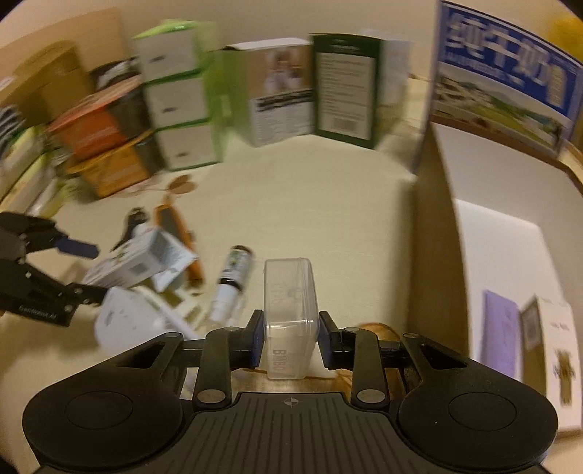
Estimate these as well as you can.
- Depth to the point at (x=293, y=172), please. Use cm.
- Approximately 40 cm.
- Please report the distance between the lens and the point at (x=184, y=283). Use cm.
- Somewhere near 23 cm.
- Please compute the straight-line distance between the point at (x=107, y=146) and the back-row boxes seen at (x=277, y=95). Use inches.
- roughly 12 in
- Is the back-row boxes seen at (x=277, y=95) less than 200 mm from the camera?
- No
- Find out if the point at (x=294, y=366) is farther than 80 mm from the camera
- Yes
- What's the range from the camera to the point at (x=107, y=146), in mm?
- Close to 349 mm.
